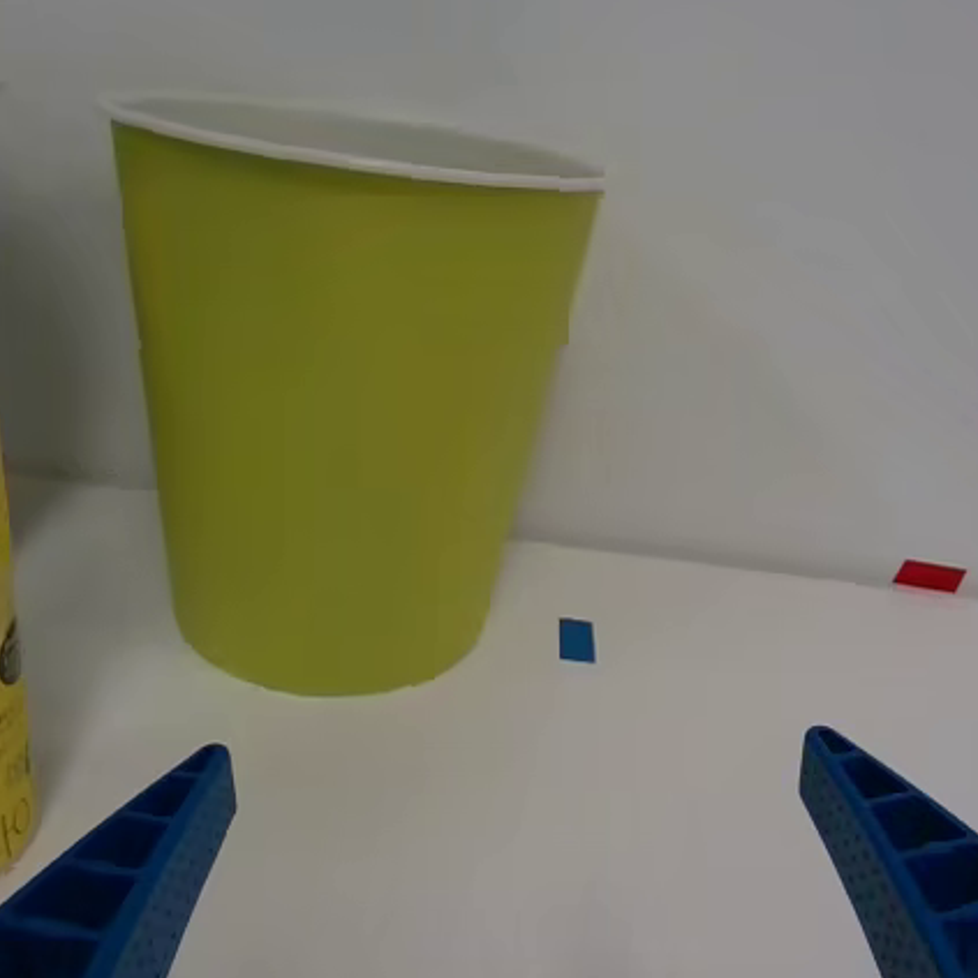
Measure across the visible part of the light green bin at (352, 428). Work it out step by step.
Physical size ≈ 29.0 cm
Edges: (282, 689), (358, 116)
Apparent size = √((358 − 282)² + (689 − 116)²) = 578 px
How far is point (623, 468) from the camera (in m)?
0.560
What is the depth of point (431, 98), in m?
0.461
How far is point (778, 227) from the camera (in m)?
0.494
